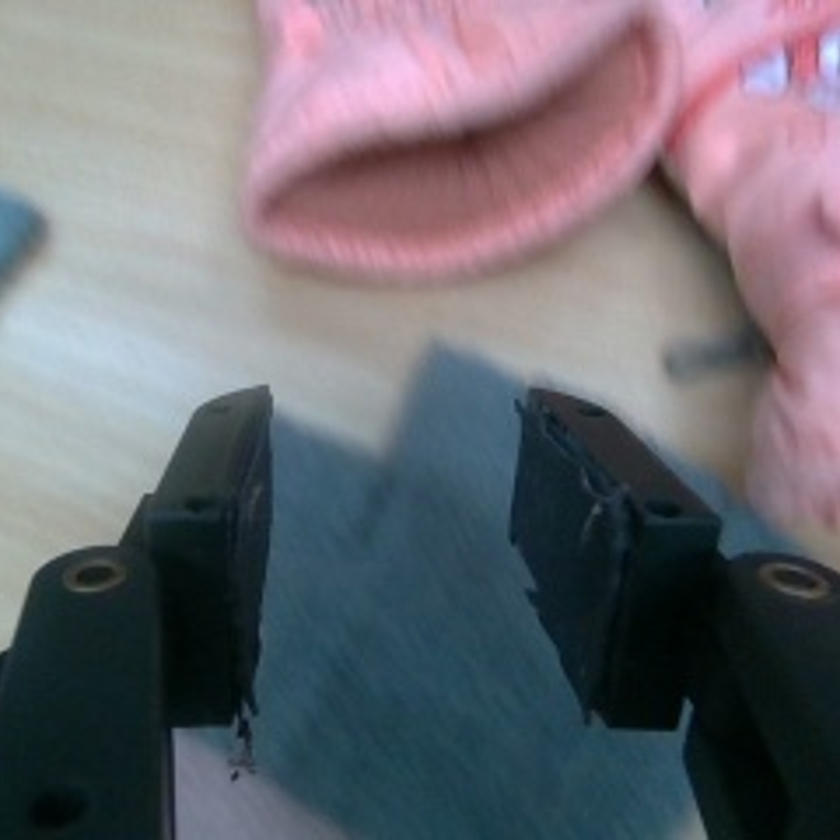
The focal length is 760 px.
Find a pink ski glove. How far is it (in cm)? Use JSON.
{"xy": [463, 117], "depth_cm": 15.1}
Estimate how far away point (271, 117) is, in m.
0.173
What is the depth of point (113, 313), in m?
0.188
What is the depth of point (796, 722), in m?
0.054
